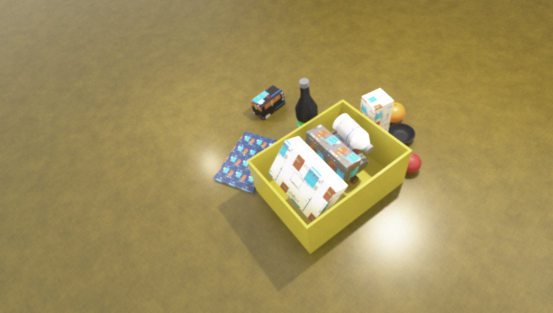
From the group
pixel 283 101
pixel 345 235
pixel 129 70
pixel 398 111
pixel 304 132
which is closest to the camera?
pixel 345 235

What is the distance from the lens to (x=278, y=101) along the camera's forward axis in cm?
142.7

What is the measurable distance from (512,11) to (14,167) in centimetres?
234.2

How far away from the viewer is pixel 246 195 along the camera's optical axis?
121.6cm

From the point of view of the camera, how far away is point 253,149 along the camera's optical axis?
1327 millimetres

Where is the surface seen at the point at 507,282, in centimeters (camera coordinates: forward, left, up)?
(93.9, -62.2, -33.9)

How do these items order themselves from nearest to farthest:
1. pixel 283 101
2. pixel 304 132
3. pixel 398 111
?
1. pixel 304 132
2. pixel 398 111
3. pixel 283 101

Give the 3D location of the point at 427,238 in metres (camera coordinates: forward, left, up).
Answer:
(1.042, -0.450, -0.244)

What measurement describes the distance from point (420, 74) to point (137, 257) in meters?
1.302

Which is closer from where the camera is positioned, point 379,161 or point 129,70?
point 379,161

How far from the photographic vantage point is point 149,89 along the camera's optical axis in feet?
5.419

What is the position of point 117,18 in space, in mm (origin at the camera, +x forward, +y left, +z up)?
(2118, 967, 836)

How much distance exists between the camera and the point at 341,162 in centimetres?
104.0

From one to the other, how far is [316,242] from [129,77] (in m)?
1.277

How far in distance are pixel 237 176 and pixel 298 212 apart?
266 mm

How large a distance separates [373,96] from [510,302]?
0.684 meters

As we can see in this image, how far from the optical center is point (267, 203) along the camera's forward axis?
1.188m

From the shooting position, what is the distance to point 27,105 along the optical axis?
1.696 metres

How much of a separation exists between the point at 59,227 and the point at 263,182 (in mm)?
767

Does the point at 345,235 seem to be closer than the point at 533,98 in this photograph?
Yes

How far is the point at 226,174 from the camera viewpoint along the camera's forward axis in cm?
127.2

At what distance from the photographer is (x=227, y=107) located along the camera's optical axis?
1.507 metres
